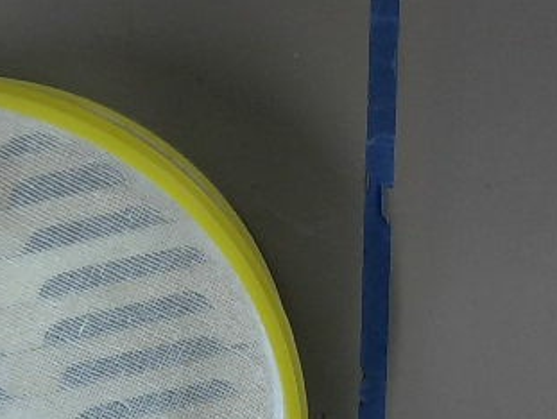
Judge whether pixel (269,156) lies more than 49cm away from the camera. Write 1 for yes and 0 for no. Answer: 0
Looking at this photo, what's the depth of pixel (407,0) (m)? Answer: 0.291m from the camera.
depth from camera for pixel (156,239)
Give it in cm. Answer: Maybe 26.6cm.
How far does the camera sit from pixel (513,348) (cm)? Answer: Maybe 30.8cm.
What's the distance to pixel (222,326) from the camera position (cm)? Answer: Looks like 27.0cm.
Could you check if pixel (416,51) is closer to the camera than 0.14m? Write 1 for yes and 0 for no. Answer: 0
